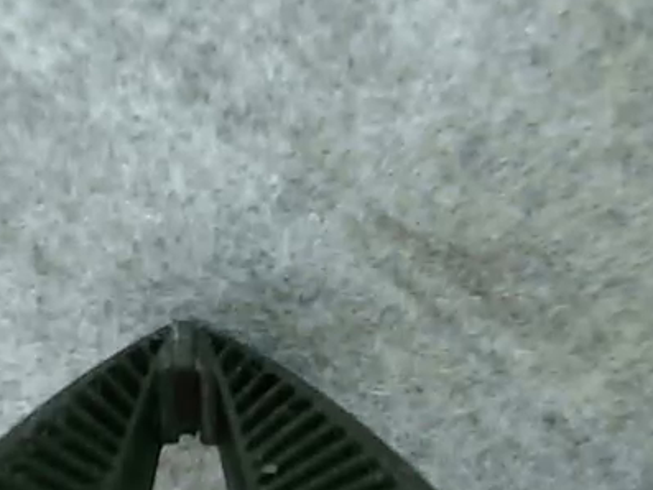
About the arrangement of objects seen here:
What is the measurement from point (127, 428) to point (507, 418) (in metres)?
0.065

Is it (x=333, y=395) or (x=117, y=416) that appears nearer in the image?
(x=117, y=416)

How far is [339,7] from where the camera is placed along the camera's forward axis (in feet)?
0.345

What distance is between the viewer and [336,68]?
0.353 feet

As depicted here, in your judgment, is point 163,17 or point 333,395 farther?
point 333,395

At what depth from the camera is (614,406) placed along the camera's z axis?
13.2cm

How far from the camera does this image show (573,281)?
0.123 metres

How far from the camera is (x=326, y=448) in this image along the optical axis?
9.6 centimetres

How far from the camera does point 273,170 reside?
112 millimetres

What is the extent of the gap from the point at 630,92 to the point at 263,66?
0.174 feet

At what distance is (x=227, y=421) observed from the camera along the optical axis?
99 millimetres

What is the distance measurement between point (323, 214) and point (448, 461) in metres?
0.049

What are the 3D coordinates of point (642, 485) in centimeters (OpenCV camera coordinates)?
(5.3, 4.1, 13.8)

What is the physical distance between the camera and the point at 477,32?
4.28 inches

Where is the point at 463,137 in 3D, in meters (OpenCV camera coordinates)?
(0.020, -0.016, 0.113)

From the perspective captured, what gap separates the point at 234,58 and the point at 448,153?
0.035m

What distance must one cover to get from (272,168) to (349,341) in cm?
3.1

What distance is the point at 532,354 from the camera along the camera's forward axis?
0.417 ft

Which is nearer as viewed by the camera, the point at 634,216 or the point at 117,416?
the point at 117,416

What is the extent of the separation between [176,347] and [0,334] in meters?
0.030

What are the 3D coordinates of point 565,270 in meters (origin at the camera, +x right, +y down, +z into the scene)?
(0.037, 0.004, 0.122)
